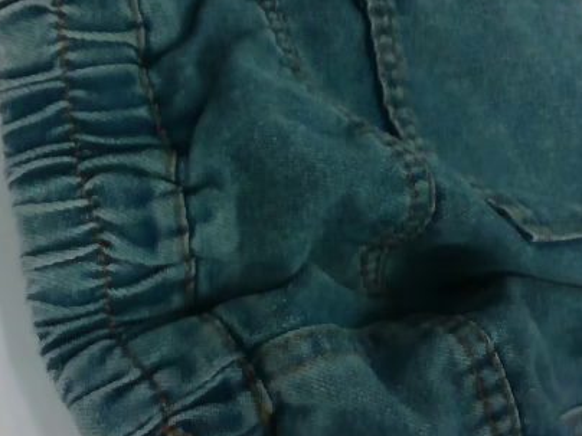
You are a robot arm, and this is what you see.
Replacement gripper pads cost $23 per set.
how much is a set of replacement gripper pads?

$23 per set

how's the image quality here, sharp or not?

Dim and a bit soft/grainy

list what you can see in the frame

A blue denim garment with a gathered elastic band and stitched seams, plus a bit of pale surface at the left edge.

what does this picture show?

A close-up of a crumpled blue denim garment, with a gathered elastic band running down the left side.

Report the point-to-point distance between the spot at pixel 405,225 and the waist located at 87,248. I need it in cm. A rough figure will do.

9

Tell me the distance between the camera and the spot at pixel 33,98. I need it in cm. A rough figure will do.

22

